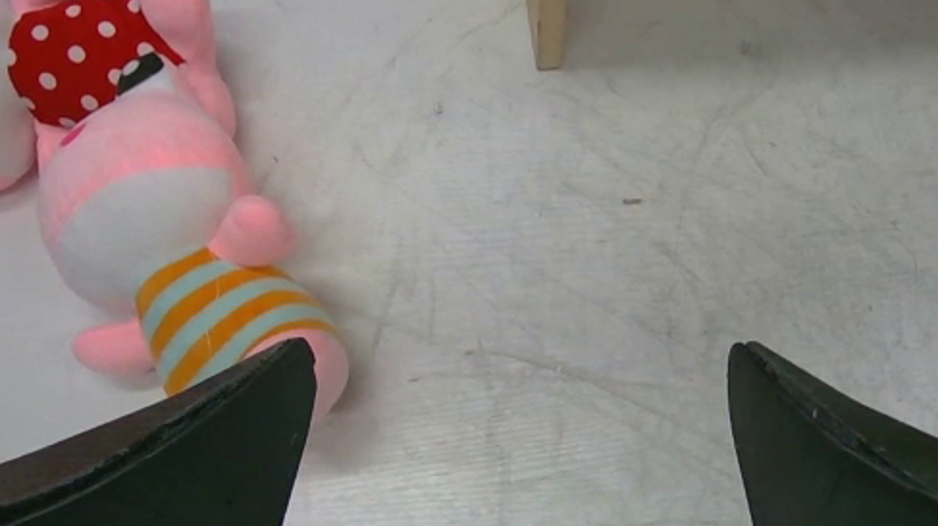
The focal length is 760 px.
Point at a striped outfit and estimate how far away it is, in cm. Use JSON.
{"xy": [208, 309], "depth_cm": 31.5}
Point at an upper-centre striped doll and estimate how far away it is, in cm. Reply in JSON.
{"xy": [160, 232], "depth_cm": 31.8}
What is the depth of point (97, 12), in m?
0.377
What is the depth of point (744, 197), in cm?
42.4
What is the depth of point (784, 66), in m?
0.457
